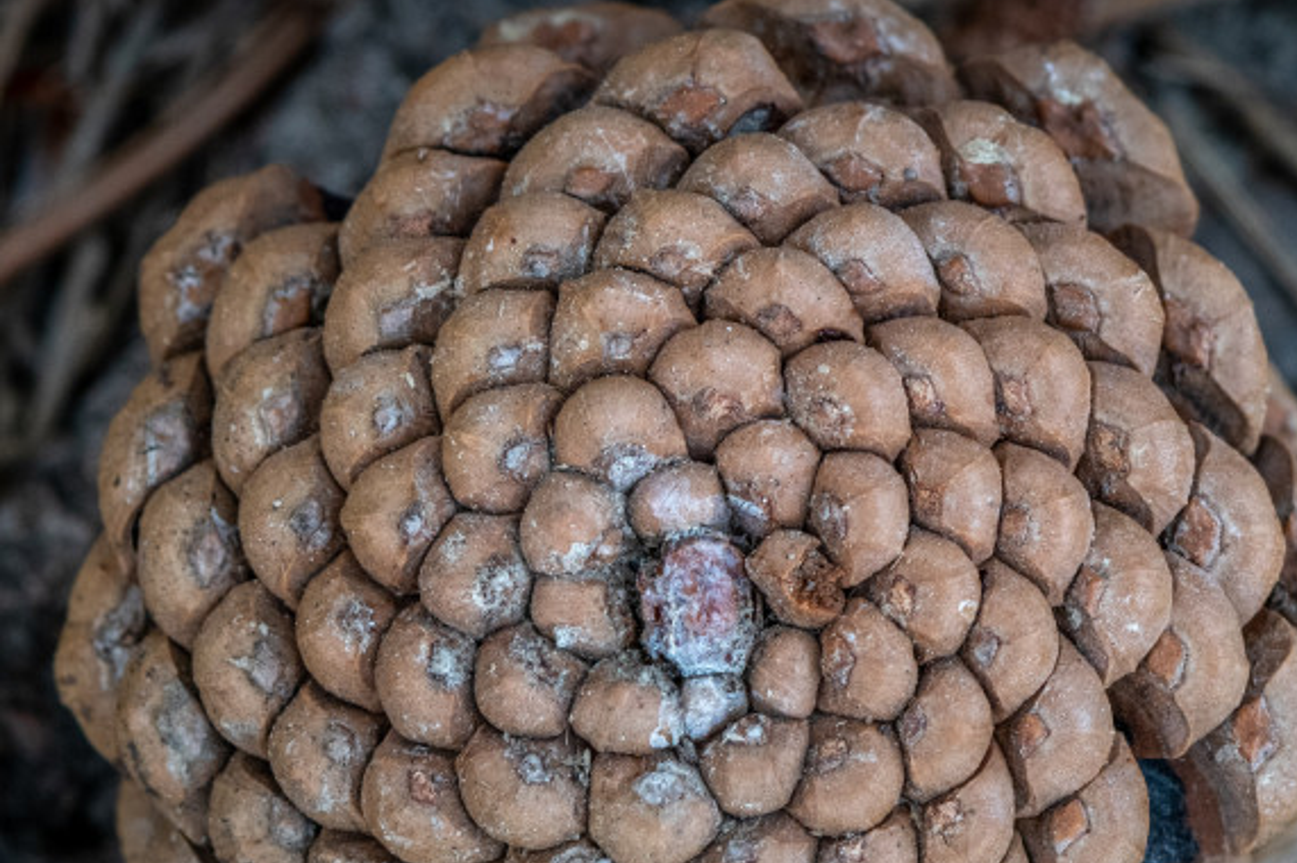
What's the camera depth reading for the light brown scale near (1091, 130)? 174 millimeters
Depth to the pine cone, please. 152 millimeters
What is the Euclidean distance between the pine cone near (714, 612) and the light brown scale near (1091, 130)? 52 millimeters
What is the Euclidean distance between pixel (126, 648) and pixel (1102, 332)? 76 millimeters
How far does pixel (126, 648) lie from the point of view of this shot? 172 millimeters
If you measured straight from pixel (787, 298) to pixel (1205, 473) with a ruler, what would you get? 33 millimeters
